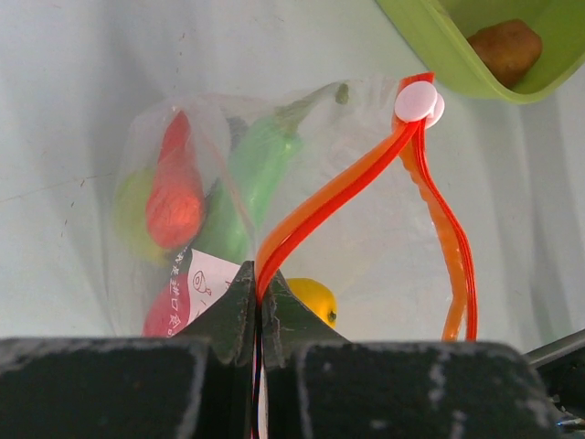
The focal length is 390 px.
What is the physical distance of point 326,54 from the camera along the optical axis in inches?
15.49

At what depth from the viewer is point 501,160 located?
0.481m

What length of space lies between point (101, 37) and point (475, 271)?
0.457m

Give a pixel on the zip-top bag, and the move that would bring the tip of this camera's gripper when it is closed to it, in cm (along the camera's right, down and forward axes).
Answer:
[369, 265], offset (9.3, 3.0, 27.4)

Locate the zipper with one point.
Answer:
[333,196]

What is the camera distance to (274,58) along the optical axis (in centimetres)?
37.4

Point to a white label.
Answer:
[202, 279]

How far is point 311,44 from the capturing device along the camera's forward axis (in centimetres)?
38.7

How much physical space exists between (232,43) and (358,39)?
5.22 inches

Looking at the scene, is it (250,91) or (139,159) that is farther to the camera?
(250,91)

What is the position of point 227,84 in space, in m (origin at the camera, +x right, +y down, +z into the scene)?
(-0.061, -0.124, 0.359)

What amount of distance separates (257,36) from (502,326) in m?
0.436

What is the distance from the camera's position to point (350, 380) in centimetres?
3.2

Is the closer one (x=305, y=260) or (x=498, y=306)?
(x=305, y=260)

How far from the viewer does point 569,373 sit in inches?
20.09

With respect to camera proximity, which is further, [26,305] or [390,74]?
[390,74]

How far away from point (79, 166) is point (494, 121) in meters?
0.447

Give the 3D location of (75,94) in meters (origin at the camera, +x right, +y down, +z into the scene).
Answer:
(-0.181, -0.104, 0.314)

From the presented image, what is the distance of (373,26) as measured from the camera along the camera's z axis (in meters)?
0.411

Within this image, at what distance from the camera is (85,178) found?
31.9 centimetres
